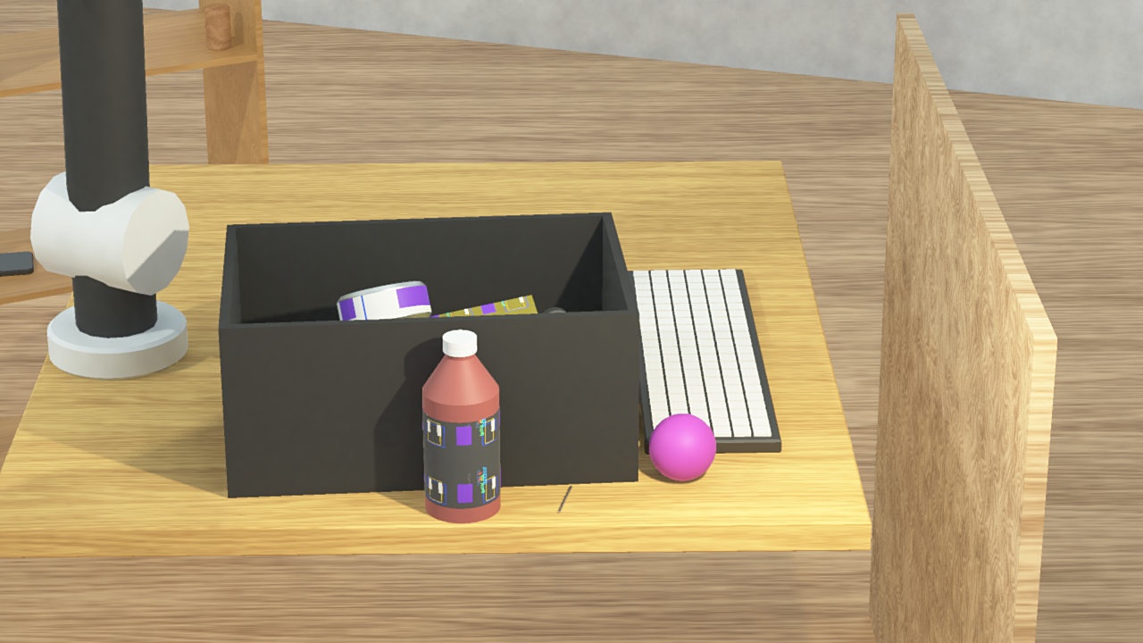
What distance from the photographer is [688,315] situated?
2.869 m

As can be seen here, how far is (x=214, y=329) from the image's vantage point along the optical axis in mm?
2880

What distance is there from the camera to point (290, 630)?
3.581 metres

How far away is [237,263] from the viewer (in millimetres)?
2693

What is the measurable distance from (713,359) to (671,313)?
12.4 cm

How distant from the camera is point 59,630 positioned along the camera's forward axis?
141.04 inches

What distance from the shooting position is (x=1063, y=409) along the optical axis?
420.5 centimetres

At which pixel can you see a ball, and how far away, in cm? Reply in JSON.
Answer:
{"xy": [682, 446], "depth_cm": 251.5}

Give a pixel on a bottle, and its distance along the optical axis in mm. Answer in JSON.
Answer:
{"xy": [461, 435], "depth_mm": 2438}

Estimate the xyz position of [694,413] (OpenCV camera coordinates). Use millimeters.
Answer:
(119, 89, 2647)

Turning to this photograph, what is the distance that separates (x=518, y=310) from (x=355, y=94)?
3.117 metres

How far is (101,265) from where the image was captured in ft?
8.932

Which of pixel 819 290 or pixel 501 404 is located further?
pixel 819 290

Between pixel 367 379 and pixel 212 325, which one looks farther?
pixel 212 325

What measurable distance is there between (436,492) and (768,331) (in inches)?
21.23

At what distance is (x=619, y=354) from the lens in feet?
8.192

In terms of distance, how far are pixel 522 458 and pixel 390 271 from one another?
0.289m

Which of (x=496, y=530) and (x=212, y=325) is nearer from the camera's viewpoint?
(x=496, y=530)

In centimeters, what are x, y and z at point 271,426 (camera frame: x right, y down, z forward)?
(-27.4, 9.6, 249.5)
